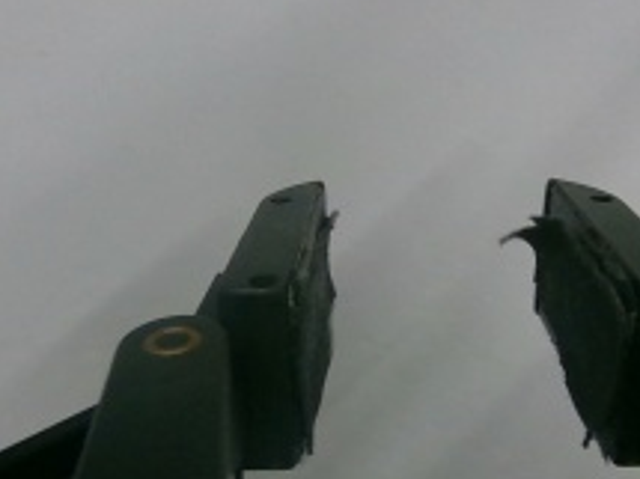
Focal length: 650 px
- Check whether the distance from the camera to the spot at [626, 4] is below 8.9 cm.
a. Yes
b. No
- b.
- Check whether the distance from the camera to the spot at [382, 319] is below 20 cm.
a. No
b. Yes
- b.
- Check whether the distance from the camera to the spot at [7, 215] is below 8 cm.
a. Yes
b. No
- b.
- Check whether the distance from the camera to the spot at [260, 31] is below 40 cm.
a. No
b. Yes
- b.
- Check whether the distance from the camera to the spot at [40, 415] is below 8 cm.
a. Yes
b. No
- b.
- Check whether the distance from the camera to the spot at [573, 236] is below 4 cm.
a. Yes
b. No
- b.
